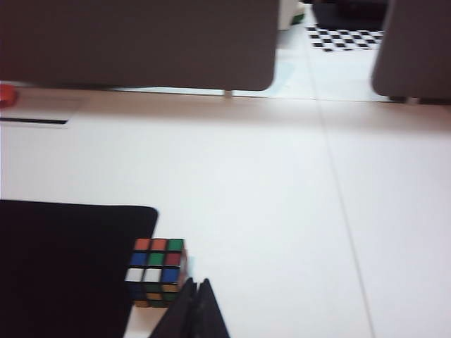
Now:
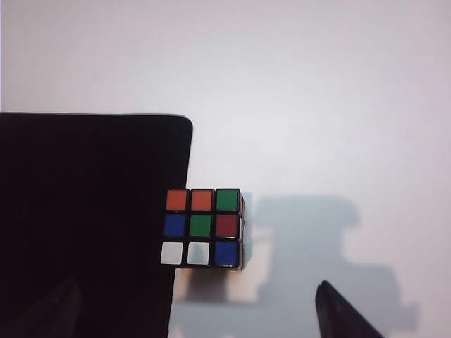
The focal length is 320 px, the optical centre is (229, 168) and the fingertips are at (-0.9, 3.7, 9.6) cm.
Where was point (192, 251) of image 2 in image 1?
[148, 273]
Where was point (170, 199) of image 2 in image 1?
[137, 244]
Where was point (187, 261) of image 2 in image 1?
[144, 280]
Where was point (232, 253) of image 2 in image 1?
[175, 275]
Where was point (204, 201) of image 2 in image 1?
[160, 245]
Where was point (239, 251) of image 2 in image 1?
[179, 274]
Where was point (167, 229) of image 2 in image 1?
[133, 261]
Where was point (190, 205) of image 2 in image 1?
[150, 247]
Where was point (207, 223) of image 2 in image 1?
[160, 257]
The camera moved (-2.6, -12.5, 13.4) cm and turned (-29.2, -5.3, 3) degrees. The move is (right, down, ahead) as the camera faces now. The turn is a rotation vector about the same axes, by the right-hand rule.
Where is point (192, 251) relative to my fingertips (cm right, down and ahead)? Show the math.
In image 1: (148, 273)
Lens distortion: small
With the camera's turn undone = (148, 273) rotated by (29.2, 5.3, -3) degrees = (183, 108)
Parallax in y = 108 - 251 = -143 px
Pixels from centre = 108 - 168 = -60 px
Depth = (focal length * move down - pixels from centre * move ahead) / parallax = (320 * (-12.5) - (-60) * 13.4) / (-143) = (-4000 - (-804)) / (-143) = -3196 / (-143) = 22.3 cm
Right of the camera = (x - centre x) * depth / focal length = (192 - 229) * 22.3 / 320 = -2.6 cm
Down from the camera = (y - centre y) * depth / focal length = (251 - 168) * 22.3 / 320 = 5.8 cm
From the fingertips = (right, down, depth) - fingertips = (-2.6, 5.8, 22.3) - (-0.9, 3.7, 9.6) = (-1.7, 2.1, 12.7) cm
Between the fingers? no
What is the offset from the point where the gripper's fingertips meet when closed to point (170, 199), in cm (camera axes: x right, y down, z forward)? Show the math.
In image 1: (137, 244)
Lens distortion: small
With the camera's turn undone = (137, 244) rotated by (29.2, 5.3, -3) degrees = (168, 81)
Parallax in y = 81 - 199 = -118 px
Pixels from centre = 81 - 168 = -87 px
Depth = (focal length * move down - pixels from centre * move ahead) / parallax = (320 * (-12.5) - (-87) * 13.4) / (-118) = (-4000 - (-1165.8)) / (-118) = -2834.2 / (-118) = 24.0 cm
Right of the camera = (x - centre x) * depth / focal length = (170 - 229) * 24.0 / 320 = -4.4 cm
Down from the camera = (y - centre y) * depth / focal length = (199 - 168) * 24.0 / 320 = 2.3 cm
From the fingertips = (right, down, depth) - fingertips = (-4.4, 2.3, 24.0) - (-0.9, 3.7, 9.6) = (-3.5, -1.4, 14.4) cm
Between the fingers? no
